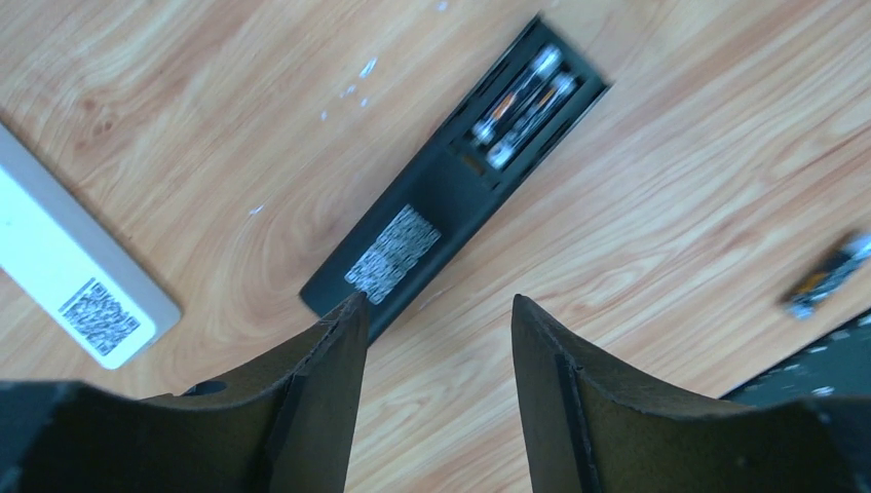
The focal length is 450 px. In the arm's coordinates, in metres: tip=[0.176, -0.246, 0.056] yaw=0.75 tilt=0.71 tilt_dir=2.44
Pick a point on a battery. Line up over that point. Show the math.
Battery: at (530, 81)
Where the gripper would land: (451, 269)
Error right in the picture: about 0.031 m
Error up in the picture: about 0.077 m
Picture right, in the arm's axes = (cos(yaw), sin(yaw)) = (cos(0.75), sin(0.75)) = (0.732, 0.682)
Picture up, in the arm's axes = (-sin(yaw), cos(yaw)) = (-0.682, 0.732)
Move = error right * picture right + error up * picture up = 0.031 * (0.732, 0.682) + 0.077 * (-0.682, 0.732) = (-0.030, 0.078) m
Goal = tip + move = (0.176, -0.246) + (-0.030, 0.078) = (0.146, -0.168) m
Distance to move = sqrt((-0.030)^2 + 0.078^2) = 0.084 m
Lined up already (within 0.02 m)? 0.084 >= 0.02, so no
